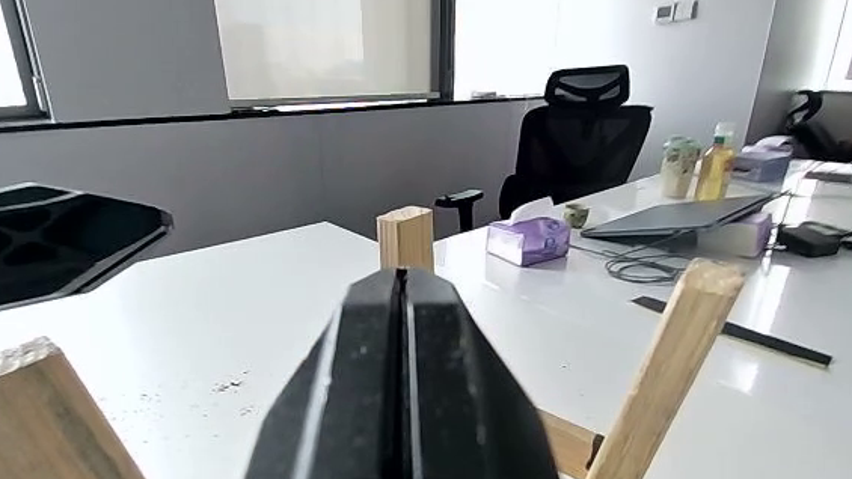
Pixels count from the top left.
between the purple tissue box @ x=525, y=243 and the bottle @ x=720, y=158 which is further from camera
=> bottle
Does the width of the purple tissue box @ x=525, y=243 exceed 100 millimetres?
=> no
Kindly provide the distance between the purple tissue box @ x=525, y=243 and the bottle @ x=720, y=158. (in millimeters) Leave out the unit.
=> 646
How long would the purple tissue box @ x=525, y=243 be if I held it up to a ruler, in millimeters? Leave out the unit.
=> 141
